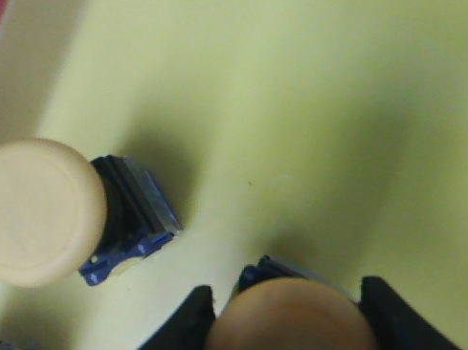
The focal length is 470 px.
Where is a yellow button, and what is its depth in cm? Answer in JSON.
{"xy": [42, 194], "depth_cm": 12.6}
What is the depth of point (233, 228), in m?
0.195
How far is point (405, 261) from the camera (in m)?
0.188
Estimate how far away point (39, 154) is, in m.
0.127
